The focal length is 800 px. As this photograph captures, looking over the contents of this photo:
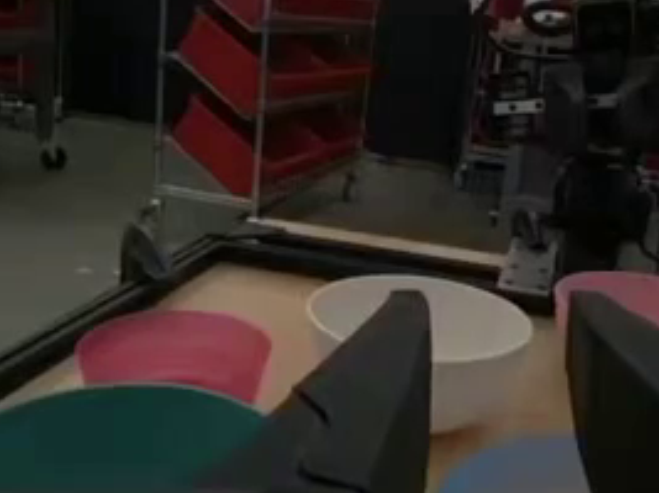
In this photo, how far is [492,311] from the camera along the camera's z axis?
1.896ft

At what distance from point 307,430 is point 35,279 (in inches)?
107.71

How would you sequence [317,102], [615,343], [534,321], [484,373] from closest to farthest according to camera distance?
[615,343]
[484,373]
[534,321]
[317,102]

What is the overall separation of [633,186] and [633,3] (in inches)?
7.23

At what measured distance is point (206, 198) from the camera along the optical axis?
3.265 m

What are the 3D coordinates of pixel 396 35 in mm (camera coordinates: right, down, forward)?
(320, -999, 3716)

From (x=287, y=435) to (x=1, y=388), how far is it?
1.703 feet

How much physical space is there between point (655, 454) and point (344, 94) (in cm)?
357.8

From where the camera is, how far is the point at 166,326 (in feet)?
1.872

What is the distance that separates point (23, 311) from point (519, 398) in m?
2.112

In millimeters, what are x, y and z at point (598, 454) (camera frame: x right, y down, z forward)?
(31, 24, 92)

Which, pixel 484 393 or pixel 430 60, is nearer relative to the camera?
pixel 484 393

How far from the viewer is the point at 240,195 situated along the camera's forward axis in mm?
3148

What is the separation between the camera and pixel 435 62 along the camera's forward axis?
3691mm

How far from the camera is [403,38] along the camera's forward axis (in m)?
3.711

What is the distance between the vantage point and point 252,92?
2997mm

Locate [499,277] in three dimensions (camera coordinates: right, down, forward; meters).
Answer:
(0.168, 0.030, 0.773)

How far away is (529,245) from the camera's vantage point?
2.554ft

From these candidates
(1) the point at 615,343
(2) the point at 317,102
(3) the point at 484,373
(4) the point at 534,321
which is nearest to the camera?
(1) the point at 615,343

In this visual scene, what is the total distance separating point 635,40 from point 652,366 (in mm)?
548

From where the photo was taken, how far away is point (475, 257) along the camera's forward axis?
861 millimetres

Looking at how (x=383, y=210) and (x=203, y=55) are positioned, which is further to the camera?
(x=383, y=210)
